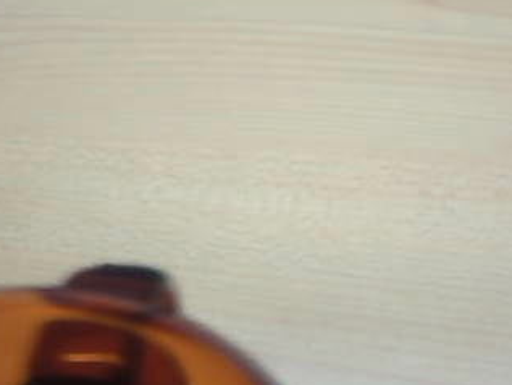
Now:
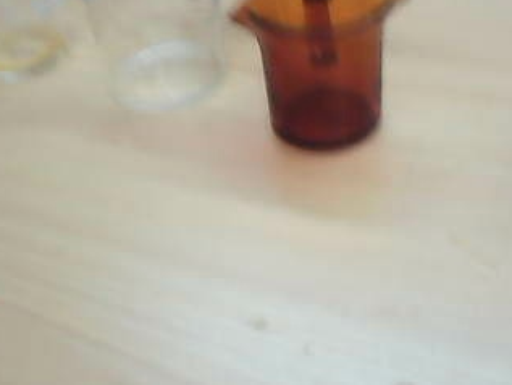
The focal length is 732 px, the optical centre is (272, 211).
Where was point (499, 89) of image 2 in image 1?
out of view
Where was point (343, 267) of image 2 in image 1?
out of view
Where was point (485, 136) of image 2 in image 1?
out of view
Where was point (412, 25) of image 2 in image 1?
[303, 349]
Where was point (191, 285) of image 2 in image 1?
out of view
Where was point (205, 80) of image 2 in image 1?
out of view
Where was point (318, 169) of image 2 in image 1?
out of view
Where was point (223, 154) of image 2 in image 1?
out of view
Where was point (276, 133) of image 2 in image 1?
out of view
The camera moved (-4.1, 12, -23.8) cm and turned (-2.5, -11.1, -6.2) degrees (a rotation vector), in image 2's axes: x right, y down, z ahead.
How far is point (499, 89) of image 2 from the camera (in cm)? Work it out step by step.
Match in image 1: out of view, so can't triangulate
Depth: about 33.3 cm
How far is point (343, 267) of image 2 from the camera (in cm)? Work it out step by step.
Match in image 1: out of view, so can't triangulate
Depth: about 26.6 cm
